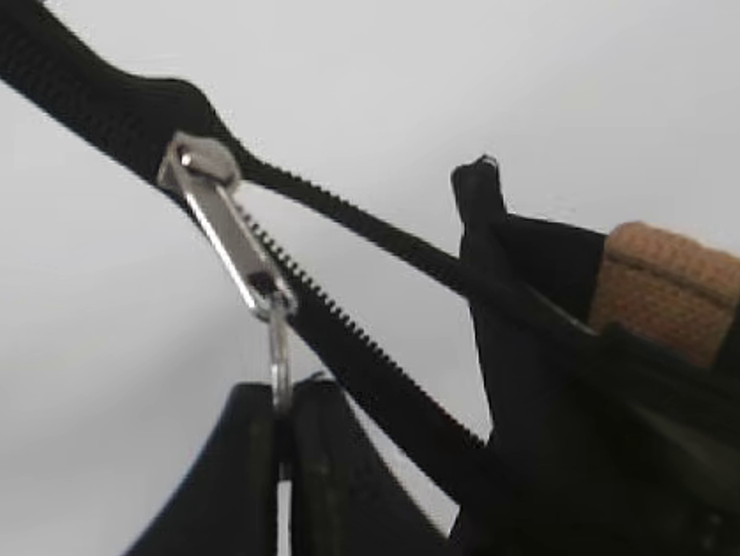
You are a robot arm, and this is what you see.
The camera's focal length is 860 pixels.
### Which of these is closer to the viewer: pixel 2,297 or pixel 105,495? Reply in plain English.
Pixel 2,297 and pixel 105,495 differ in depth, and the closer of them is pixel 105,495.

### Depth estimate for pixel 672,126, please. No need to be exact. Reply in plain English.
The depth of pixel 672,126 is 39 centimeters.

### what's the real distance pixel 672,126 to pixel 454,233
No need to be exact. Reply in plain English.
The segment joining pixel 672,126 and pixel 454,233 has a length of 10 centimeters.

### How far back from the lens is pixel 419,55? No need to be exact. Reply in plain English.
Along the camera's viewing axis, pixel 419,55 is 45 centimeters out.

### In the actual world, pixel 419,55 is how far from pixel 105,495? No need to be exact. Reply in plain English.
Pixel 419,55 and pixel 105,495 sit about 27 centimeters from each other.

### How far from the camera would you say pixel 122,353 is? No need to be exact. Reply in plain English.
As far as I can tell, pixel 122,353 is 41 centimeters from the camera.

